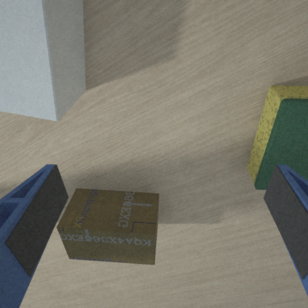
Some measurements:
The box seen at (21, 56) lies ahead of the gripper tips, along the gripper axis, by 0.065 meters.
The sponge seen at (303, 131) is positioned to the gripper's right.
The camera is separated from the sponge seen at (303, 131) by 0.165 meters.
